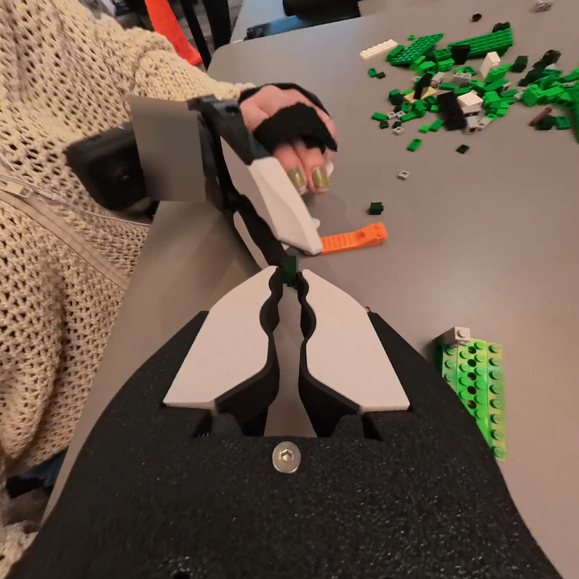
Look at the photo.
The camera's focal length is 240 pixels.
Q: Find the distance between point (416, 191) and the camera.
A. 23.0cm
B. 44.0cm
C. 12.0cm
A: A
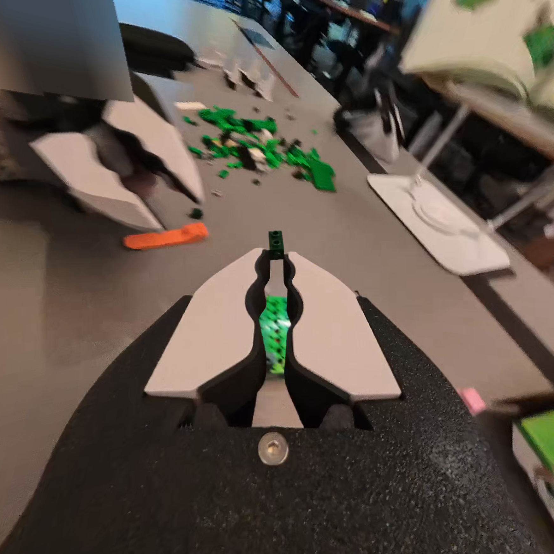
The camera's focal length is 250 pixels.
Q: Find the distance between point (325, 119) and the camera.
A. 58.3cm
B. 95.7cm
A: A
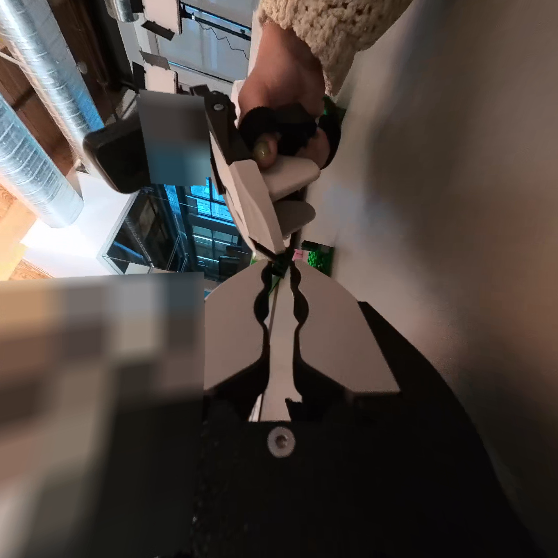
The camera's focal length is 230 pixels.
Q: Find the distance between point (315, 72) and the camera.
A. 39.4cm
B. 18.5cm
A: B
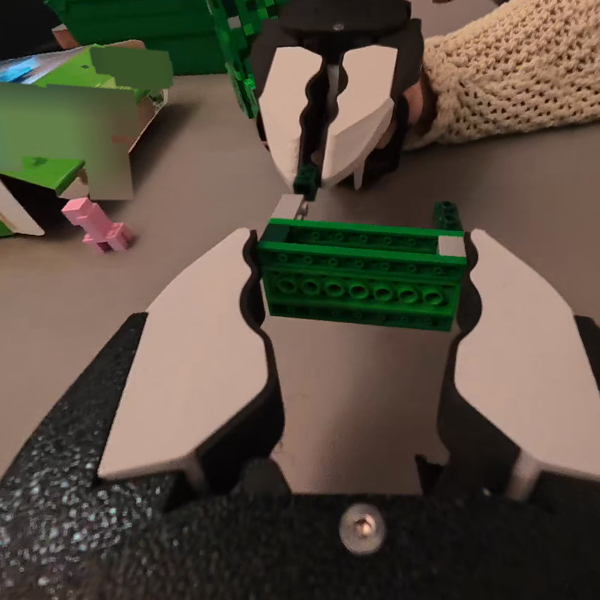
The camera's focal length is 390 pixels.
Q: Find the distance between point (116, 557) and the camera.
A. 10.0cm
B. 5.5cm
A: B
